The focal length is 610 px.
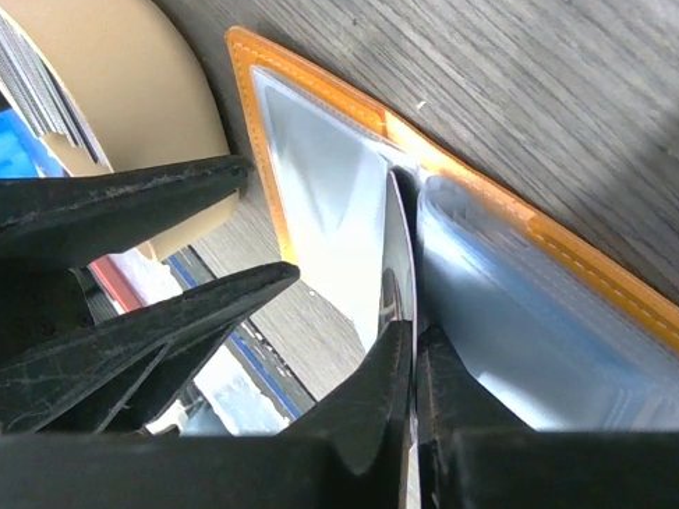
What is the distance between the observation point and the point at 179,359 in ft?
0.639

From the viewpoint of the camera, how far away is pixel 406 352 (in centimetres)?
11.8

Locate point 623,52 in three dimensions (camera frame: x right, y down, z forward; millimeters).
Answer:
(40, -29, 81)

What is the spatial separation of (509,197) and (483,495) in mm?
91

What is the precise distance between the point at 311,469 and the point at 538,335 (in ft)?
0.293

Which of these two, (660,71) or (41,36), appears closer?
(660,71)

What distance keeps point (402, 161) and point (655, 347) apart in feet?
0.217

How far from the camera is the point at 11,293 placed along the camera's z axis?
0.631ft

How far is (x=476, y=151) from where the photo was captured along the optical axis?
120mm

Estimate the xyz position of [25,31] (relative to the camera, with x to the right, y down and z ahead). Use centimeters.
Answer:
(-9.2, -6.6, 19.3)

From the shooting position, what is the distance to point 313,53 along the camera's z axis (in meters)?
0.152

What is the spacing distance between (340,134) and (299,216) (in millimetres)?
55

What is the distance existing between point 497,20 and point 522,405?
0.081 meters

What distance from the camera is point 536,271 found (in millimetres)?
112

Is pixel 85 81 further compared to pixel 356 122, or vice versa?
pixel 85 81

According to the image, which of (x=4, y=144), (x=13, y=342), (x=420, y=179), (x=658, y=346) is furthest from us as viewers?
(x=4, y=144)

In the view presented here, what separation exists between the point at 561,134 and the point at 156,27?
151 mm

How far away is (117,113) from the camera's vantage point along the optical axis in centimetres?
19.5

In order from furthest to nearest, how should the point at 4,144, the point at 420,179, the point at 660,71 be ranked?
1. the point at 4,144
2. the point at 420,179
3. the point at 660,71

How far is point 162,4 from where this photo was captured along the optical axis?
21.5cm

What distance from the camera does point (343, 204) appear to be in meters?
0.169

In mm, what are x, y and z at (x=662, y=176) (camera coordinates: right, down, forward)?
(49, -12, 86)

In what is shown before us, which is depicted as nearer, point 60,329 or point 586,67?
point 586,67
